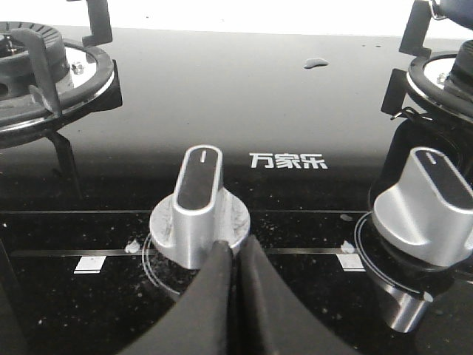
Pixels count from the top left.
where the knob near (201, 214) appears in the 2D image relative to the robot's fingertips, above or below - Above
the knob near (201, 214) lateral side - Left
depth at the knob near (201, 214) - 12.8 cm
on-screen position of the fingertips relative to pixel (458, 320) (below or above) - Above
